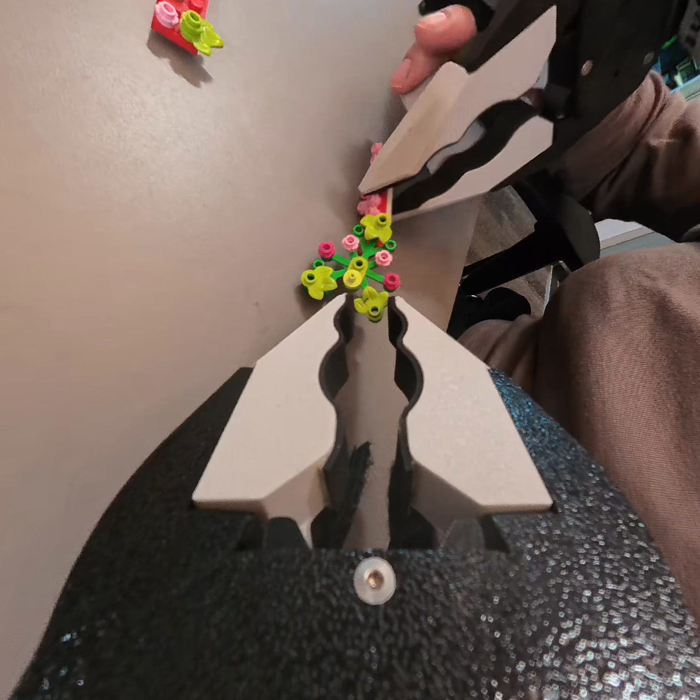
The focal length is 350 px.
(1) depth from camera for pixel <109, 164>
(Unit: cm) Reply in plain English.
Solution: Pixel <109, 164> lies at roughly 12.0 cm from the camera.
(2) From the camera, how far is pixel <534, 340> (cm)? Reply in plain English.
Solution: Measured from the camera, pixel <534, 340> is 30.5 cm away.
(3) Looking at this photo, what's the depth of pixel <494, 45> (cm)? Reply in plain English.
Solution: The distance from the camera to pixel <494, 45> is 13.1 cm.
